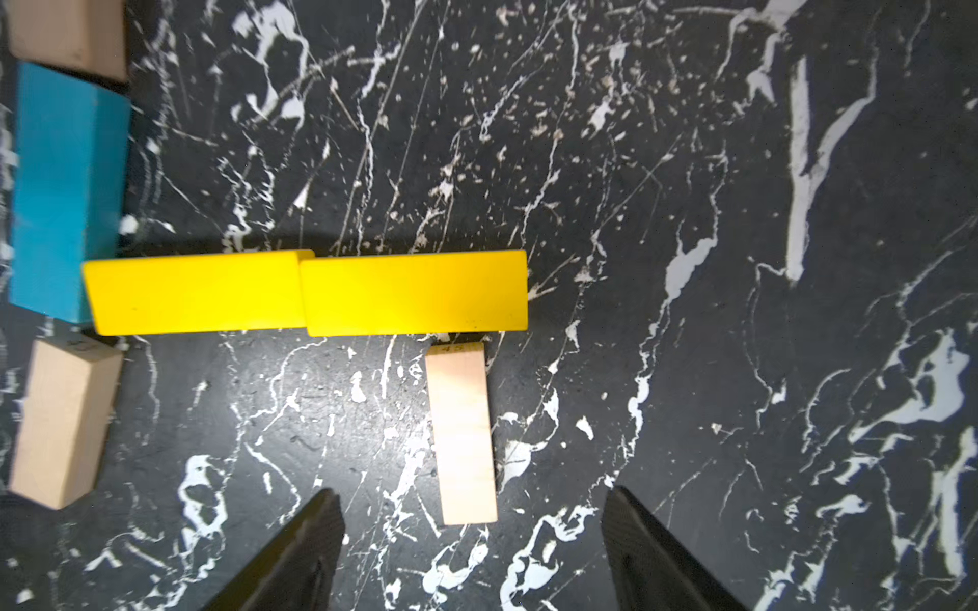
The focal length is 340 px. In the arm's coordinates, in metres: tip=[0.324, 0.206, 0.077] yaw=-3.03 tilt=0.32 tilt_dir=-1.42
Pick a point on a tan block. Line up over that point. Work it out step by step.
Tan block: pixel (453, 363)
Where the gripper would land: (479, 417)
Offset right in the image ~ -0.011 m
Offset up in the image ~ 0.022 m
Image right, in the arm's axes = (cos(yaw), sin(yaw)) = (cos(-3.03), sin(-3.03)) = (-0.994, -0.111)
Image up, in the arm's axes = (-sin(yaw), cos(yaw)) = (0.111, -0.994)
Move = offset right * image right + offset up * image up = -0.011 * (-0.994, -0.111) + 0.022 * (0.111, -0.994) = (0.013, -0.021) m
Target = tip + move = (0.324, 0.206) + (0.013, -0.021) = (0.337, 0.185) m
Length of the move = sqrt(0.013**2 + (-0.021)**2) = 0.025 m
Lined up to begin with (within 0.02 m)? 0.025 >= 0.02, so no
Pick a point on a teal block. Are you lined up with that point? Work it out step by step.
Teal block: pixel (73, 117)
Where the gripper would land: (479, 417)
Offset right in the image ~ -0.155 m
Offset up in the image ~ 0.111 m
Image right, in the arm's axes = (cos(yaw), sin(yaw)) = (cos(-3.03), sin(-3.03)) = (-0.994, -0.111)
Image up, in the arm's axes = (-sin(yaw), cos(yaw)) = (0.111, -0.994)
Move = offset right * image right + offset up * image up = -0.155 * (-0.994, -0.111) + 0.111 * (0.111, -0.994) = (0.166, -0.093) m
Target = tip + move = (0.324, 0.206) + (0.166, -0.093) = (0.490, 0.113) m
Length of the move = sqrt(0.166**2 + (-0.093)**2) = 0.190 m
Lined up (within 0.02 m)? 0.190 >= 0.02, so no
